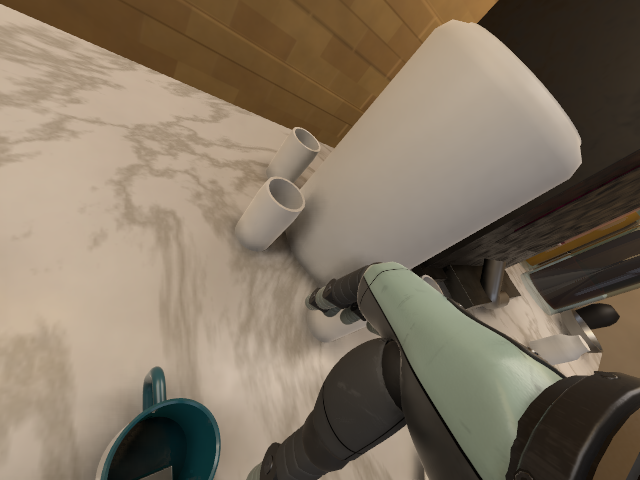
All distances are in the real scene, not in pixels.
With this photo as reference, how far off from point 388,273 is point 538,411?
72 millimetres

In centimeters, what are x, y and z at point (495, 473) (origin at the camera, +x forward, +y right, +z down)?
(5.3, 3.6, 4.7)

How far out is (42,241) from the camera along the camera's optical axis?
1.042 feet

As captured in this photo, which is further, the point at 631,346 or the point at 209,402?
the point at 631,346

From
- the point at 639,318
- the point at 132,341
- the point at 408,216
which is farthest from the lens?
the point at 639,318

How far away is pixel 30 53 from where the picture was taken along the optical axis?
0.442m

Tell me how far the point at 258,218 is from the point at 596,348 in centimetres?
204.5

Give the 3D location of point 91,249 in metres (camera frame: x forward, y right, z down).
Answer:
(0.344, -0.300, 0.012)

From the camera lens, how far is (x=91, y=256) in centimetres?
33.9

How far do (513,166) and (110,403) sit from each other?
0.535m

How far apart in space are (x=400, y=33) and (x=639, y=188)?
1.277 meters

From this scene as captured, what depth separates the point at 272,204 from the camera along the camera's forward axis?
417 mm

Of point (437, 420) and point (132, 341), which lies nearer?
point (437, 420)

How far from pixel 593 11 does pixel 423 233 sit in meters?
0.703

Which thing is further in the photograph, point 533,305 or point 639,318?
point 639,318

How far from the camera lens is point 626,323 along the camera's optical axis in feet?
7.693

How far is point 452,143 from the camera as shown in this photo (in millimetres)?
331

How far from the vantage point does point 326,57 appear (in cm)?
141.0

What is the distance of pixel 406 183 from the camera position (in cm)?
37.7

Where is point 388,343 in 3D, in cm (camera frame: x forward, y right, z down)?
(9.7, 2.5, 3.8)

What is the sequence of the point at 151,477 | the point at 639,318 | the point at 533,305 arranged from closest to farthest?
the point at 151,477, the point at 533,305, the point at 639,318

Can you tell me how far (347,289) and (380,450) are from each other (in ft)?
1.427

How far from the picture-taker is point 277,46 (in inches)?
51.05
